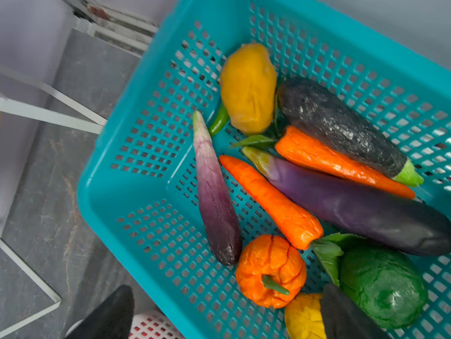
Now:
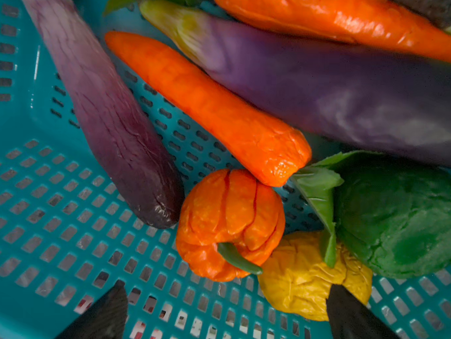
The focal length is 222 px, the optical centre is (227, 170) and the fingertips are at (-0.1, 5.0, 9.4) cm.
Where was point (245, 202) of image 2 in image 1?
[282, 250]
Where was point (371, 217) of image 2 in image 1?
[357, 272]
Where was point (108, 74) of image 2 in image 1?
[219, 173]
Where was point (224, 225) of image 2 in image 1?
[269, 262]
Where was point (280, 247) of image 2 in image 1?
[302, 294]
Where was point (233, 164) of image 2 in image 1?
[274, 233]
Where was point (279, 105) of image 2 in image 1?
[304, 201]
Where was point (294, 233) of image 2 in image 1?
[313, 293]
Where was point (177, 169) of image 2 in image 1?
[240, 231]
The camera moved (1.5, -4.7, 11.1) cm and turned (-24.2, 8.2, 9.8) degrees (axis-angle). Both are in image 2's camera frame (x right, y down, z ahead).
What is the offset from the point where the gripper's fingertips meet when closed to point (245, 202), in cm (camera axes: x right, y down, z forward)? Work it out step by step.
Match in image 1: (282, 250)
Lens distortion: small, but non-square pixels can throw off triangulation
Depth by eye ≈ 12.4 cm
Right of the camera = (x - centre x) * depth / focal length = (245 - 227) * 12.4 / 222 = 1.0 cm
Down from the camera = (y - centre y) * depth / focal length = (202 - 170) * 12.4 / 222 = 1.8 cm
Offset = (right, down, depth) - fingertips = (1.0, 1.8, 12.4) - (-0.1, 5.0, 9.4) = (1.1, -3.2, 3.0) cm
Between the fingers? no
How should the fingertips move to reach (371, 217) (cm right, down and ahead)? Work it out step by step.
Match in image 1: (357, 272)
Lens distortion: small, but non-square pixels can throw off triangulation
Depth by eye ≈ 11.7 cm
Right of the camera ≈ 7.6 cm
Down from the camera ≈ 2.3 cm
Offset = (right, down, depth) - fingertips = (7.6, 2.3, 11.7) - (-0.1, 5.0, 9.4) = (7.7, -2.7, 2.3) cm
Between the fingers? no
